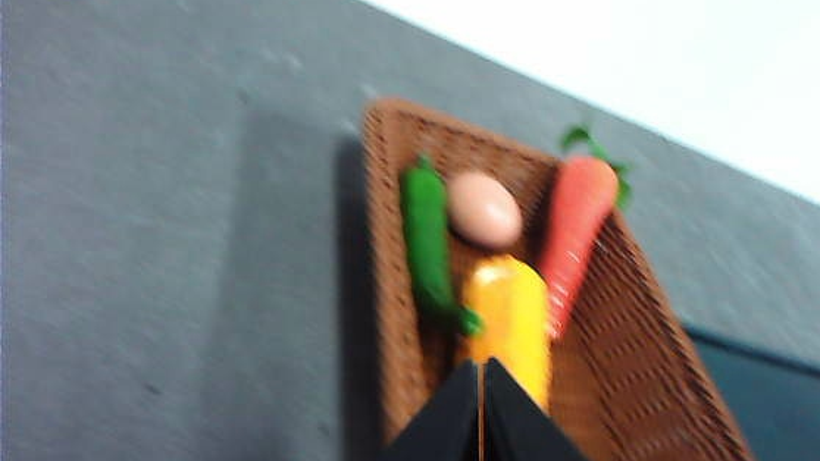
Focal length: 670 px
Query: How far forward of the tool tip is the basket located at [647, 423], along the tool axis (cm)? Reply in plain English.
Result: In the gripper's forward direction, the gap from the tips to the basket located at [647, 423] measures 20.1 centimeters.
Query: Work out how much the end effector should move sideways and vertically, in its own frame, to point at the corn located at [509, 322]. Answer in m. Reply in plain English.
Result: Aligning the claw with the corn located at [509, 322] in the gripper's own frame takes 0.013 meters right and 0.094 meters down.
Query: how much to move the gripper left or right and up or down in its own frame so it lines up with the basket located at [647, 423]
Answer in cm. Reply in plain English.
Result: In gripper coordinates, pointing the fingers straight at the basket located at [647, 423] calls for a shift of 9.1 centimeters right and 16.6 centimeters down.
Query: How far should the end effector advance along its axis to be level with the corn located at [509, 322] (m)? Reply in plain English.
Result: The forward distance from the fingertips along the approach axis to the corn located at [509, 322] is 0.186 meters.
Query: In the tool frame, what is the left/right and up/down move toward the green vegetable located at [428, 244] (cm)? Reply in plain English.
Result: Aligning the claw with the green vegetable located at [428, 244] in the gripper frame takes 3.1 centimeters left and 7.7 centimeters down.
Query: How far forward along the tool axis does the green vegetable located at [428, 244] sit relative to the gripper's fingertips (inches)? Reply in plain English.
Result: Depth-wise, along the approach, the green vegetable located at [428, 244] lies in front of the fingers by 9.7 inches.
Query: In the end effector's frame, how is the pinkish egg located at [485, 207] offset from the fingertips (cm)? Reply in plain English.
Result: Measured from the fingertips in the tool frame, the pinkish egg located at [485, 207] lies 0.2 centimeters right, 7.3 centimeters down and 29.6 centimeters forward.
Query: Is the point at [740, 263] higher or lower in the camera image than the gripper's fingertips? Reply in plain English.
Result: The point at [740, 263] is higher in the camera image.
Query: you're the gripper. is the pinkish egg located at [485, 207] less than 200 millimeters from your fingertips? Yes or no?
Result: No
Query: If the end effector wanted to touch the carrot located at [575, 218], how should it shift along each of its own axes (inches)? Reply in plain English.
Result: In the end effector's own frame, reaching the carrot located at [575, 218] takes a move of 2.4 inches right, 3.3 inches down and 12.1 inches forward.
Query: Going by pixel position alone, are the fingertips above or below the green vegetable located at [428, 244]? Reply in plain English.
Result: The fingertips appear below the green vegetable located at [428, 244] in the frame.
